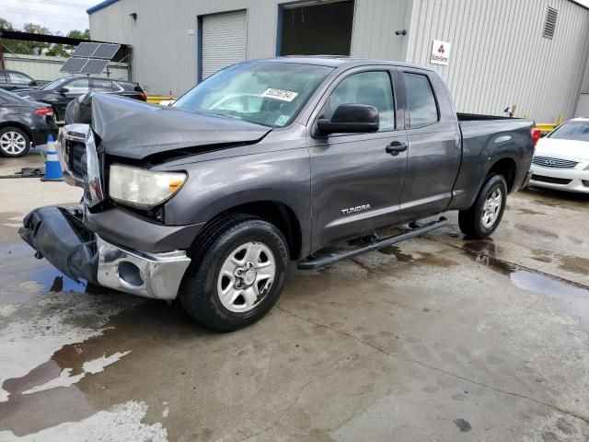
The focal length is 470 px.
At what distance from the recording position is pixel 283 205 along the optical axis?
3.28 m

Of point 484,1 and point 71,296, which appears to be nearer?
point 71,296

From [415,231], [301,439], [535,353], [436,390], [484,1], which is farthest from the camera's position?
[484,1]

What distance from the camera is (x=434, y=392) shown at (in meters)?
2.74

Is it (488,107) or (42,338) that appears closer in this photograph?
(42,338)

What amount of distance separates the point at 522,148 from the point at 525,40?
9.86 m

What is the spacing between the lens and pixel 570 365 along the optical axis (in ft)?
10.3

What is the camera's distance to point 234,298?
312 centimetres

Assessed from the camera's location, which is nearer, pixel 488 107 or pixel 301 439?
pixel 301 439

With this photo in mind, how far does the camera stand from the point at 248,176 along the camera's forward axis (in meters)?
2.98

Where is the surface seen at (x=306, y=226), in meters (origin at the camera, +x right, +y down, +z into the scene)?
(0.09, 0.04, 3.43)

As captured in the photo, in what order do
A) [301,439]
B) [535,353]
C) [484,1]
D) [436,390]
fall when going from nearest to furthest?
[301,439] → [436,390] → [535,353] → [484,1]

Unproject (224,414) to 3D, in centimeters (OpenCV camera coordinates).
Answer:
(-37, 101, 245)

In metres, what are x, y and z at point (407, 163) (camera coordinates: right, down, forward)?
(0.99, -0.51, 4.13)

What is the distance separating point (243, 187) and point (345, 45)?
19.2 metres

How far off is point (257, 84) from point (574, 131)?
8749 mm

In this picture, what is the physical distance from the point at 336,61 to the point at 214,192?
1.74 meters

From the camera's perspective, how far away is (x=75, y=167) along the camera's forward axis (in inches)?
136

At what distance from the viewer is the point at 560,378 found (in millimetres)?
2973

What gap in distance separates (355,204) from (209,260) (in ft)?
4.61

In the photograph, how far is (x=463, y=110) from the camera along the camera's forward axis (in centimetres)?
1230

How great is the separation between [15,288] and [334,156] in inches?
107

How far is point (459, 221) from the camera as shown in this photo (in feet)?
18.9
